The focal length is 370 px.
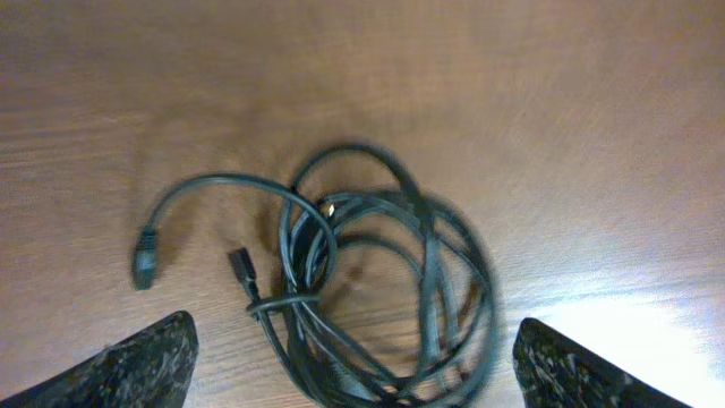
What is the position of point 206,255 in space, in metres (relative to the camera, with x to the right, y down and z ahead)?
(-0.104, 0.034, 0.243)

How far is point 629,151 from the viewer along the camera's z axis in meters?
0.25

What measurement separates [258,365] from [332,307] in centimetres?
6.3

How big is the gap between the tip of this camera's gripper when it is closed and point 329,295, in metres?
0.15

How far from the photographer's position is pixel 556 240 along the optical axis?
0.816 feet

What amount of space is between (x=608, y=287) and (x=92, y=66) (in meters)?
0.38

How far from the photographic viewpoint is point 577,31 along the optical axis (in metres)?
0.24

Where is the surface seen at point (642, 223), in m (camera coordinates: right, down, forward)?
(0.192, 0.013, 0.250)

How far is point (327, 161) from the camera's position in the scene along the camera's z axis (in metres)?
0.24

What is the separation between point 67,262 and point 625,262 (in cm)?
37.7

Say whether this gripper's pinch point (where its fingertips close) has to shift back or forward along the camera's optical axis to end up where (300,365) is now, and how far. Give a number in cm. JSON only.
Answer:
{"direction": "forward", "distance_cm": 13.1}

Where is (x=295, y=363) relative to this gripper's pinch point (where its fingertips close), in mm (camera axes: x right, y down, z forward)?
(-41, 65, 133)

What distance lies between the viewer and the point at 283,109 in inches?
9.50

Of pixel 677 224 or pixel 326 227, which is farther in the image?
pixel 677 224

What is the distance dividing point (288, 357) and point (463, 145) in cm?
17.7

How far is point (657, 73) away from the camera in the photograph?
0.25 metres

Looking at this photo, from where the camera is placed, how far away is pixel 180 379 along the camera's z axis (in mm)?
86

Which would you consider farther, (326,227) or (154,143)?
(154,143)

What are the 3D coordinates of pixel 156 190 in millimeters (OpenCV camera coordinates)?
(-136, -9, 241)

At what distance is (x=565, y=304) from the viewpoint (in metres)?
0.25

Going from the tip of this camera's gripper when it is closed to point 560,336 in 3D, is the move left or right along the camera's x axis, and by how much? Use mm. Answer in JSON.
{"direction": "right", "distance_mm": 45}

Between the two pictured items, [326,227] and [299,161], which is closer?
[326,227]

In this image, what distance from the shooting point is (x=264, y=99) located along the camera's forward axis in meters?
0.24

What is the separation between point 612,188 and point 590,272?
5.9 cm

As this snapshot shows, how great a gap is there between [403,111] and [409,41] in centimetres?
4.6
